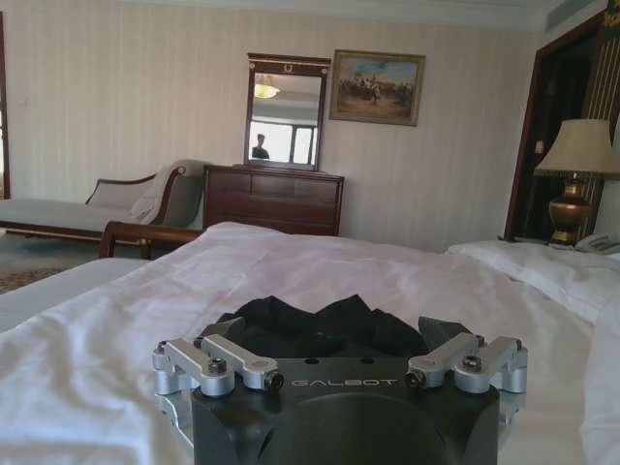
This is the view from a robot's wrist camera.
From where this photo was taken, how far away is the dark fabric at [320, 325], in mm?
~556 mm
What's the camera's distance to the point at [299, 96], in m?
~3.367 m
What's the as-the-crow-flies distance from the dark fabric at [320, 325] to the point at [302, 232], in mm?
~2574 mm
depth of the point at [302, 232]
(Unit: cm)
~312.3 cm
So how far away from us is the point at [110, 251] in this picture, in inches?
~66.0 in
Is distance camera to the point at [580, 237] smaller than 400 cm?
yes
